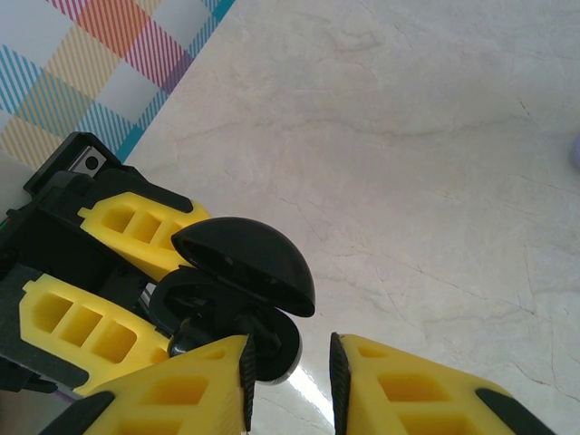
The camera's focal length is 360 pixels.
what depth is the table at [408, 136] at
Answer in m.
0.40 m
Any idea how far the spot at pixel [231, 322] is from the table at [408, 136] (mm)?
358 mm
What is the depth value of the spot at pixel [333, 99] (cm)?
47 cm
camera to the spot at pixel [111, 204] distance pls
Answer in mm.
126 mm
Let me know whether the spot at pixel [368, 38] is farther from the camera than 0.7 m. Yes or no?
no
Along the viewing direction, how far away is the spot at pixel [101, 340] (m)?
0.11 m
